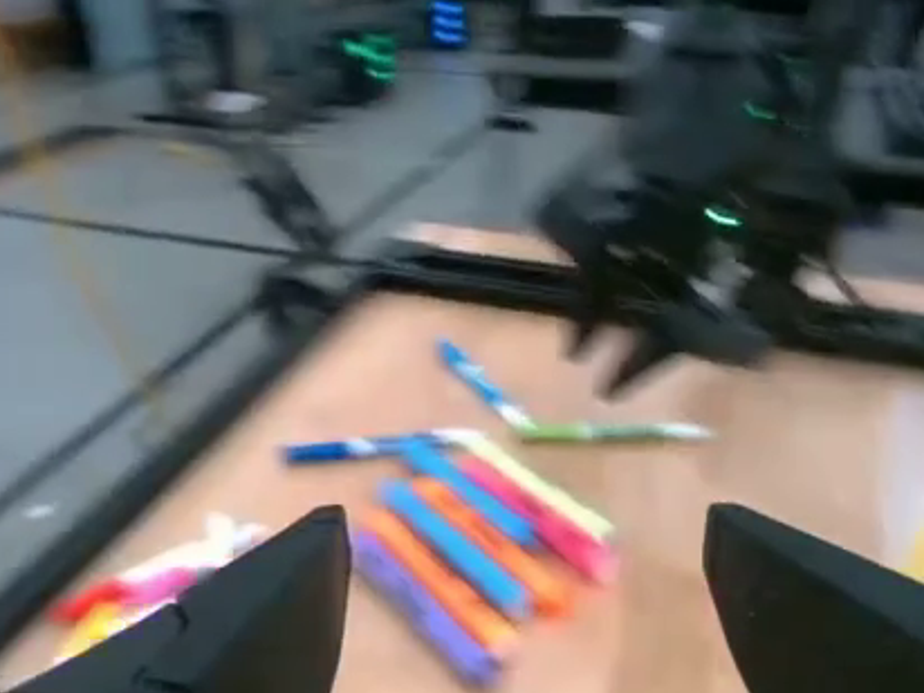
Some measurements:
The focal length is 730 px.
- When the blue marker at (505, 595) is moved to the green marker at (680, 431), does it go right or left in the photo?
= right
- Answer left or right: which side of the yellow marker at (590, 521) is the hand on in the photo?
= left
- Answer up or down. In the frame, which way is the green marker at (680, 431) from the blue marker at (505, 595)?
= up
